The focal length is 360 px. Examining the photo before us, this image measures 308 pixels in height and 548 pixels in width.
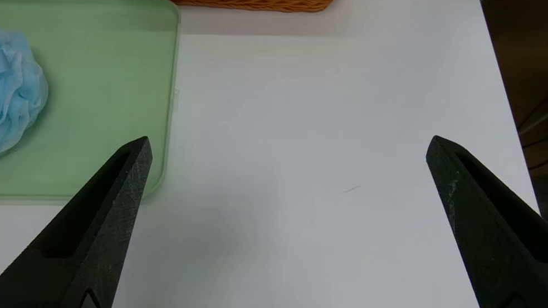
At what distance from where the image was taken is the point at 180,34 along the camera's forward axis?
1.486 feet

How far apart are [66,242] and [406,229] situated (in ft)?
1.169

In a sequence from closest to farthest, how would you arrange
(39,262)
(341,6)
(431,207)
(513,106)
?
(39,262) < (431,207) < (341,6) < (513,106)

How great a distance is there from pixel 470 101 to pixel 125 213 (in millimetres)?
452

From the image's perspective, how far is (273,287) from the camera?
0.346m

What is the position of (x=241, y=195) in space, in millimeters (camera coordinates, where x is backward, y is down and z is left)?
(-379, 44, 34)

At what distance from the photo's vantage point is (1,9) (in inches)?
17.59

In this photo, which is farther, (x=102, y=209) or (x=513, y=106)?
(x=513, y=106)

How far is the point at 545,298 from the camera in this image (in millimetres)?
68

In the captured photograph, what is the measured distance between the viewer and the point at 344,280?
0.353m

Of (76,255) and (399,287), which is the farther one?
(399,287)

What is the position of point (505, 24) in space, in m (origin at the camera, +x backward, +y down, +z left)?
(-1.526, -0.529, -0.944)

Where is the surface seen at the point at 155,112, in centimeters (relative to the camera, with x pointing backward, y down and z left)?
(-40.7, -4.7, 13.6)

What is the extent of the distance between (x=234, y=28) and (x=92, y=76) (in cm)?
18.4

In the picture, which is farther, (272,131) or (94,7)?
(94,7)

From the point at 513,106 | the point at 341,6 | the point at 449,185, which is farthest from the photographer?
the point at 513,106

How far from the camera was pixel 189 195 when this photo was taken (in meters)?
0.374

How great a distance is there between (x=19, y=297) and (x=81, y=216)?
25 mm

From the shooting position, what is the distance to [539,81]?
56.15 inches

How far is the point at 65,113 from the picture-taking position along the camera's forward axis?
0.398 m

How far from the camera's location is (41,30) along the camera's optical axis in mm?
439

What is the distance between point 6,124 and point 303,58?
0.328 m

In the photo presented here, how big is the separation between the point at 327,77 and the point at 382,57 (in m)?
0.079
